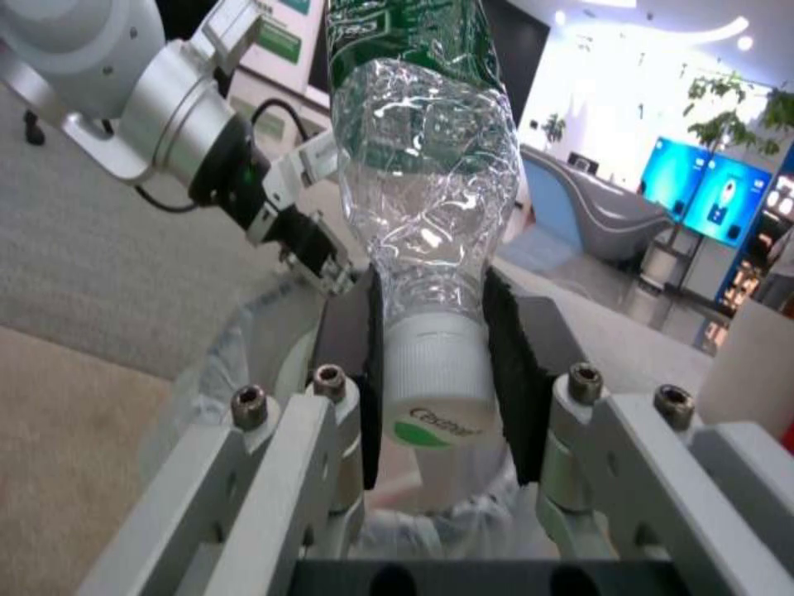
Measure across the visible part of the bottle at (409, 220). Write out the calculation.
Real size ≈ 5.2 cm
Endpoints: (352, 228), (511, 208)
Apparent size = √((511 - 352)² + (228 - 208)²) = 160 px
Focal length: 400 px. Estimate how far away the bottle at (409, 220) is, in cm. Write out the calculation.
Distance from the camera = focal length × real size / apparent size = 400 × 5.2 / 160 = 13.0 cm
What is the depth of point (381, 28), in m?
0.134
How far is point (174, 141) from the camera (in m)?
0.323
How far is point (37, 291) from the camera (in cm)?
89.2
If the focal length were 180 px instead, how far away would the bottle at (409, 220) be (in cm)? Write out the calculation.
Distance from the camera = focal length × real size / apparent size = 180 × 5.2 / 160 = 5.8 cm
